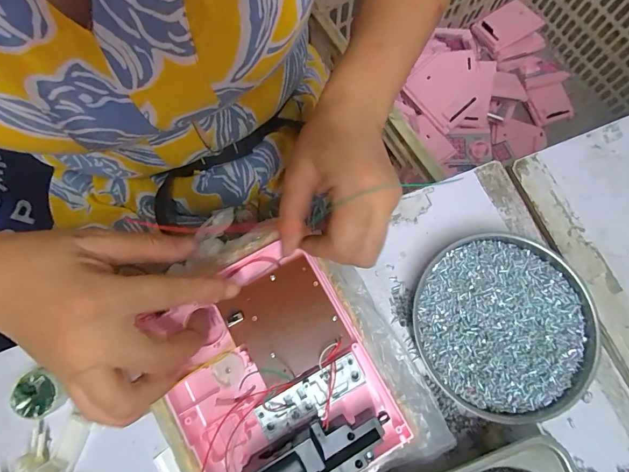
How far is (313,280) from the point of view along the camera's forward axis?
10.20 inches

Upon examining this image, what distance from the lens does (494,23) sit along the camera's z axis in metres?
1.152

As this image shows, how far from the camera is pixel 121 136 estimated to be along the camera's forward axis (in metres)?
0.221

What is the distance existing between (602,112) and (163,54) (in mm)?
1323

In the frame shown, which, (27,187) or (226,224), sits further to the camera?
(27,187)

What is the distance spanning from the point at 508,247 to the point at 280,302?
0.624 feet

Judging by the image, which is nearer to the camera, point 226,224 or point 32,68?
point 32,68

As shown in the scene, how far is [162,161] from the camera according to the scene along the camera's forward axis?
301 millimetres

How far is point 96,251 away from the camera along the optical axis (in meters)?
0.208

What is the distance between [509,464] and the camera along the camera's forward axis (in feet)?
0.766

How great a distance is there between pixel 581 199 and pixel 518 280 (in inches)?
3.88

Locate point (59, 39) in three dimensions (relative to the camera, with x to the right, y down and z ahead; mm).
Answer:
(-119, -92, 162)

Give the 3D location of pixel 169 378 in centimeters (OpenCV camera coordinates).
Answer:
(-9.0, 8.7, 21.5)

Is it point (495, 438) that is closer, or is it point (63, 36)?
point (63, 36)

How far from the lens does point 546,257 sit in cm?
28.1

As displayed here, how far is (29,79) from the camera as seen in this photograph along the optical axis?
170mm

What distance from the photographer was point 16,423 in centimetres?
27.1

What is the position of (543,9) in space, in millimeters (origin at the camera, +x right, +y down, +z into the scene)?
(715, -708, 1083)

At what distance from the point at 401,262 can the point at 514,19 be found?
1.224 metres

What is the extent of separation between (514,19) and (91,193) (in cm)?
132.2

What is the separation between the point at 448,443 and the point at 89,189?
15.41 inches

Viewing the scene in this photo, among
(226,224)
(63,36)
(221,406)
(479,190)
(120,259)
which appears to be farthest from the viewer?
(479,190)

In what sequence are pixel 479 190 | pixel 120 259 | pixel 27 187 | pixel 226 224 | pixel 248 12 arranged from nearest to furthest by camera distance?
pixel 248 12, pixel 120 259, pixel 226 224, pixel 479 190, pixel 27 187
